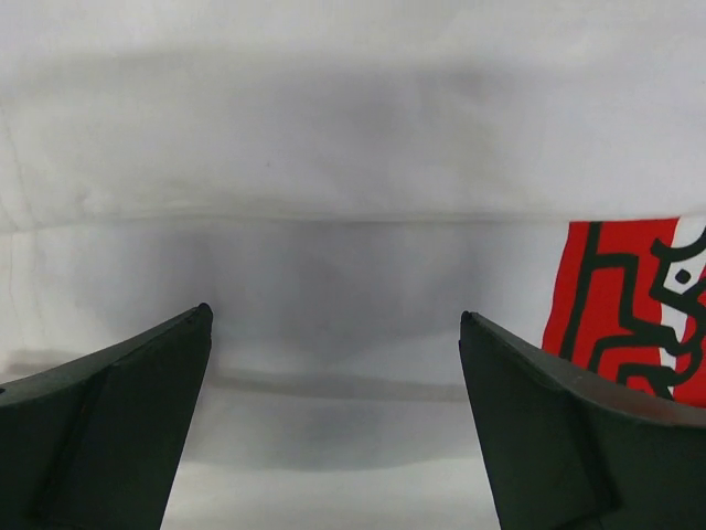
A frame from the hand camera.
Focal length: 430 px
(1) Say the depth of the spot at (297, 474).
Solution: Roughly 18.3 cm from the viewpoint.
(2) Camera-to-spot at (29, 21) range?
Solution: I'd estimate 12.2 cm.
(3) Let me know the depth of the spot at (522, 431).
Solution: 9.5 cm, roughly.
(4) Am I right that the spot at (51, 55) is closer to the camera than the spot at (523, 86), or not?
Solution: Yes
(5) Identify whichever of the spot at (136, 204) and the spot at (594, 432) lies farther from the camera.
Solution: That's the spot at (136, 204).
(6) How much is the distance from the spot at (297, 474) to the spot at (136, 204)?
Solution: It's about 12.6 cm.
